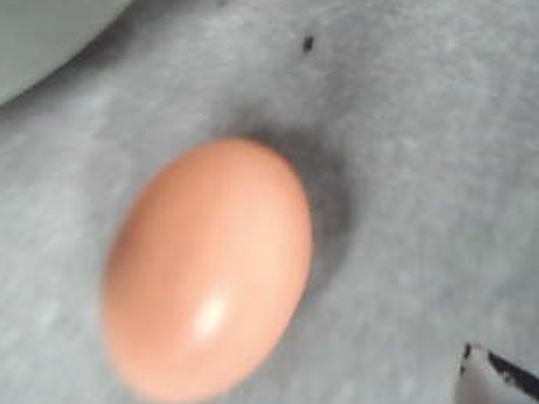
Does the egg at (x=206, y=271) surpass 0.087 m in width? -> no
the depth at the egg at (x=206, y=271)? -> 16.3 cm
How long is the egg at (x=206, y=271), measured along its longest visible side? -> 6.1 cm
